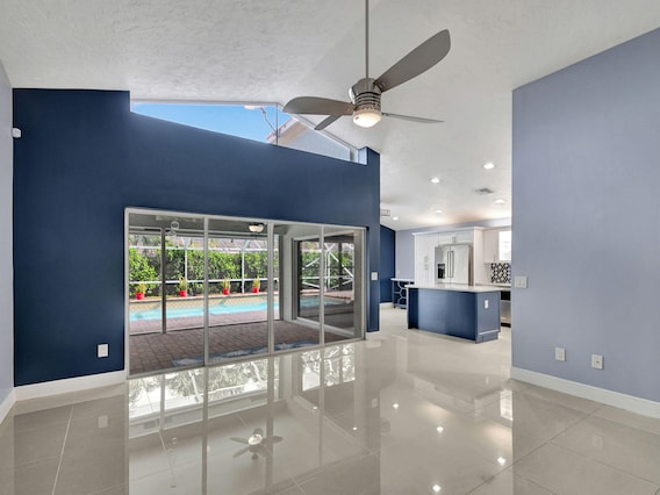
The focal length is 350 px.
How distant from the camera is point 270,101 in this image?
5.35 metres

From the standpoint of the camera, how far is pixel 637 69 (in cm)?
323

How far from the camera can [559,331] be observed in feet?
12.4

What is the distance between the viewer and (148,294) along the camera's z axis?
16.5 ft

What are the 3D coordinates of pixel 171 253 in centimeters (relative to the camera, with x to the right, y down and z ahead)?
(-225, 9, 503)

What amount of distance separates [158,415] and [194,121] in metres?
3.59

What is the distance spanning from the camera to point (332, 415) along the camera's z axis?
3.13 m

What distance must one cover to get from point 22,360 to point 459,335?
239 inches

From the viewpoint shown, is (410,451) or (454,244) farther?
(454,244)

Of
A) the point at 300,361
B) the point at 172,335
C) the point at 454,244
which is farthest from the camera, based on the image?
the point at 454,244

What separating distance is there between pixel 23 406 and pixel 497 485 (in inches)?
165

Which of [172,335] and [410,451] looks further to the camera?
[172,335]

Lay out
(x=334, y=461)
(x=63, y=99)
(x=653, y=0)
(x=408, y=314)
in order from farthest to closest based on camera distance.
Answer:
(x=408, y=314) > (x=63, y=99) > (x=653, y=0) > (x=334, y=461)

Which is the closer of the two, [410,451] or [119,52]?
[410,451]

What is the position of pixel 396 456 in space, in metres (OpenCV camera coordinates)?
(0.47, 1.45, 2.44)

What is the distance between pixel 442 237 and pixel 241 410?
7.67 m

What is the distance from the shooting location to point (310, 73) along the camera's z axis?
4664 millimetres

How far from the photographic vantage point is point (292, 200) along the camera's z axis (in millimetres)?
5509

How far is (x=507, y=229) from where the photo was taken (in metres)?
8.65

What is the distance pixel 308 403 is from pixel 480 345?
11.7 ft

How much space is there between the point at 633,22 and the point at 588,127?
0.90m

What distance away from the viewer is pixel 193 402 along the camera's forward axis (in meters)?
3.47

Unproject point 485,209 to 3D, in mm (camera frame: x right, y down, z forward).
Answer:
(3776, -917, 8502)
